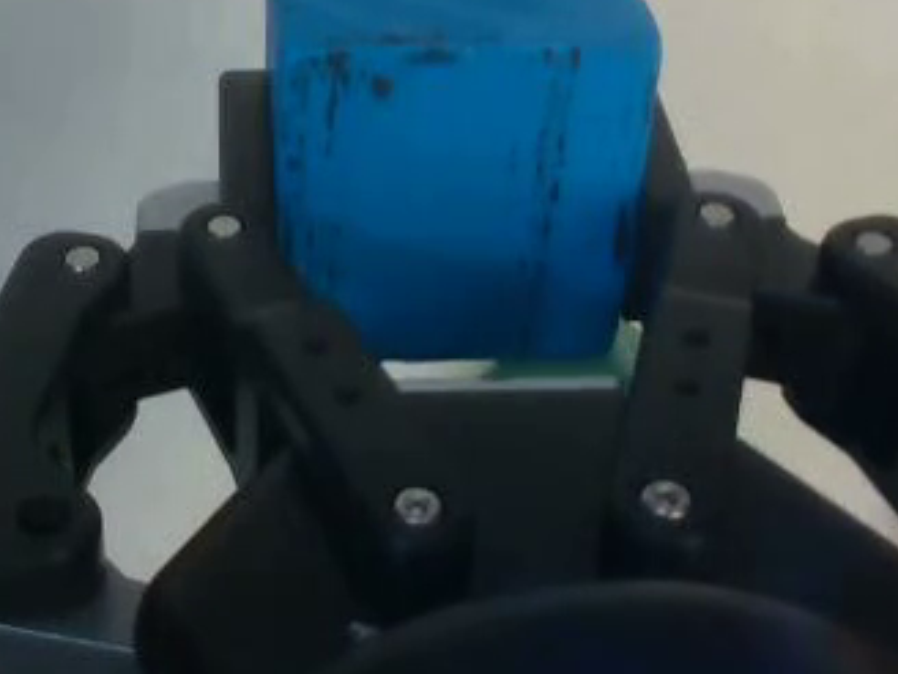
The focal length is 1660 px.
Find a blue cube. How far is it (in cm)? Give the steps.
Pixel: (461, 116)
Edge pixels: (275, 131), (650, 131)
Size in the image = 650 - 275 = 375 px
Physical size ≈ 4.1 cm
Depth = focal length · physical size / size in the image = 1660 · 4.1 / 375 = 18.1 cm
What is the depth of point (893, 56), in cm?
40.8
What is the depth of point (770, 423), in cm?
47.7
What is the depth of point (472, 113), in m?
0.180
